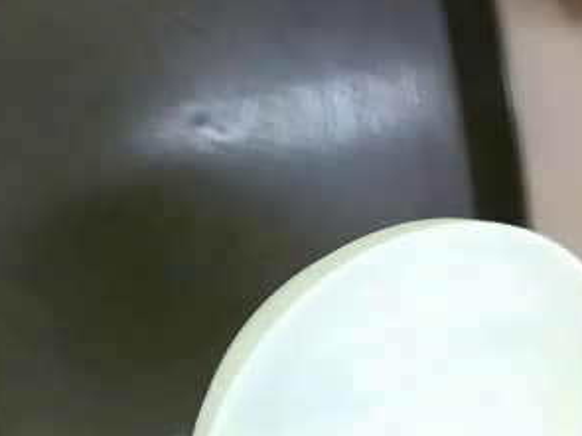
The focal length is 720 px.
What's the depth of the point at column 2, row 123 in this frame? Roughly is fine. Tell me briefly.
Depth: 30 cm.

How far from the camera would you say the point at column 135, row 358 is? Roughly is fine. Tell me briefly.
34 cm, roughly.

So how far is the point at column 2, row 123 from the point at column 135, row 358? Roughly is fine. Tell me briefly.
approx 13 cm

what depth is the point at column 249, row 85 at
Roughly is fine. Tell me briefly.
33 cm.

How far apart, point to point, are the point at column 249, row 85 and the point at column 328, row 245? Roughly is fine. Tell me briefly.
Approximately 9 cm.

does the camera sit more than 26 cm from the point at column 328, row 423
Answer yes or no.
No.

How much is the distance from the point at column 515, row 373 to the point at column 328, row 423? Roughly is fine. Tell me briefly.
Around 5 cm, point to point.

